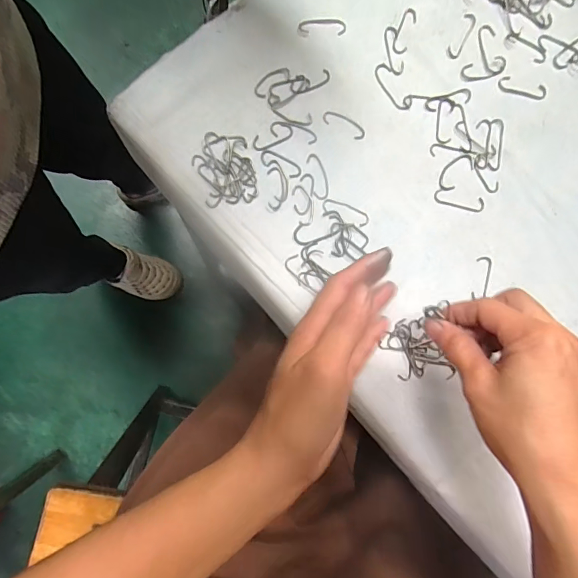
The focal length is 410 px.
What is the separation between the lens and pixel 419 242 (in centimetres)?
32.7

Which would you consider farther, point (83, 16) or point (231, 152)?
point (83, 16)

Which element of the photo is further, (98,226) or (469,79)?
(98,226)

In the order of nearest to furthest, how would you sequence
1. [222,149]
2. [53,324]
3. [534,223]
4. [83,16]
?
1. [222,149]
2. [534,223]
3. [53,324]
4. [83,16]

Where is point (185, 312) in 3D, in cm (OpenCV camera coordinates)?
(-27.0, 6.2, 106.5)

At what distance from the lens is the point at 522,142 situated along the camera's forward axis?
345 mm

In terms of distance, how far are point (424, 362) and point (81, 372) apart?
0.962m

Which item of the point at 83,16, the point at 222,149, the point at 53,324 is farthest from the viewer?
the point at 83,16

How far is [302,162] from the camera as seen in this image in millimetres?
320

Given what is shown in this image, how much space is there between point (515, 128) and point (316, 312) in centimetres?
25.4

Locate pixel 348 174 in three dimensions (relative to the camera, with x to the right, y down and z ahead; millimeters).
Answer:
(47, -91, 324)

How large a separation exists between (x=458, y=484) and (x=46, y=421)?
1.037 meters

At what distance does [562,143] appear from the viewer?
0.352 meters

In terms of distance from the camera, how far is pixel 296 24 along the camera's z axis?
324 millimetres

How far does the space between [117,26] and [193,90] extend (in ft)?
3.664

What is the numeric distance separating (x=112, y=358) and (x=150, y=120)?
34.16 inches

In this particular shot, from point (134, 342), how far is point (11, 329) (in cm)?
27.5

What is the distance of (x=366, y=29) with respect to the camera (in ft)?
1.093

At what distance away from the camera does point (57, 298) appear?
0.980m

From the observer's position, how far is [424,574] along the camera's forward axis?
383mm

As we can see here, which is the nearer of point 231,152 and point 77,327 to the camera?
point 231,152

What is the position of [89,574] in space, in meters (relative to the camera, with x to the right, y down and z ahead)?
(-0.104, 0.150, 0.213)

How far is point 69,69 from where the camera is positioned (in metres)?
0.617
